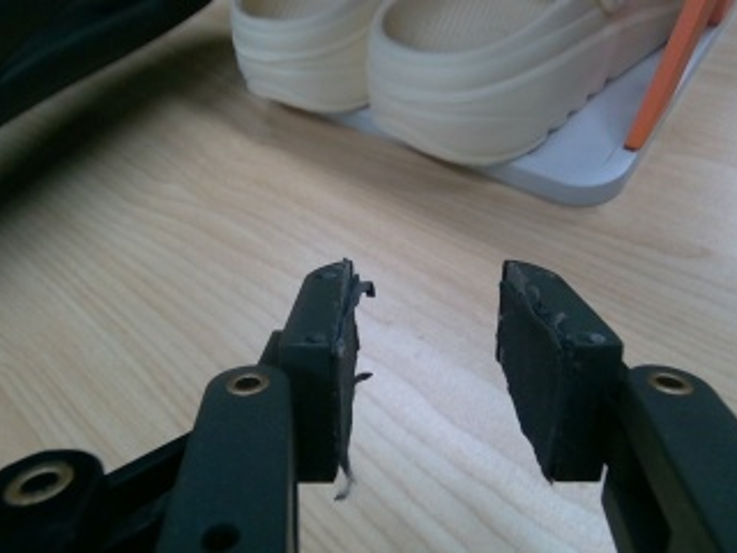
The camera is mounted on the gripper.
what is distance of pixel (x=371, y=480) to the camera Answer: 16.7 centimeters
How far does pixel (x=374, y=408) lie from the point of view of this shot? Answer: 18.1 centimeters
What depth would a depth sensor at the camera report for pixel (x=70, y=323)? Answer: 23.2 centimeters
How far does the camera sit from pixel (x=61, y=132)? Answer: 32.7 centimeters
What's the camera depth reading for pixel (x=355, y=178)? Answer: 25.2 centimeters
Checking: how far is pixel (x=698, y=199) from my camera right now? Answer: 20.6 centimeters
